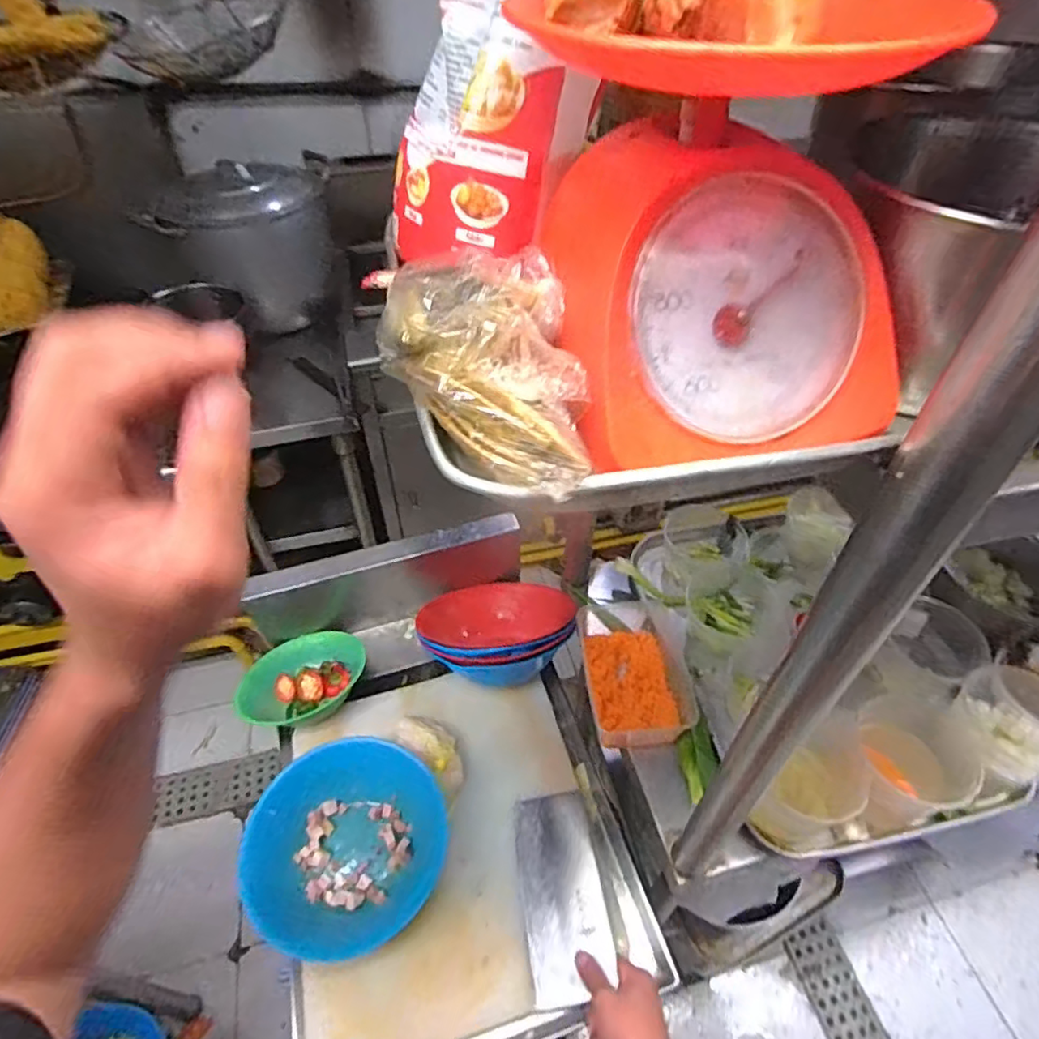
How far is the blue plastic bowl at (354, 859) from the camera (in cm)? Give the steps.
Endpoints: (341, 738), (341, 962)
Physical size ≈ 25.1 cm
Size in the image = 962 − 738 = 224 px
Focal length ≈ 610 px
Distance from the camera = focal length × physical size ÷ size in the image = 610 × 25.1 ÷ 224 = 68.4 cm
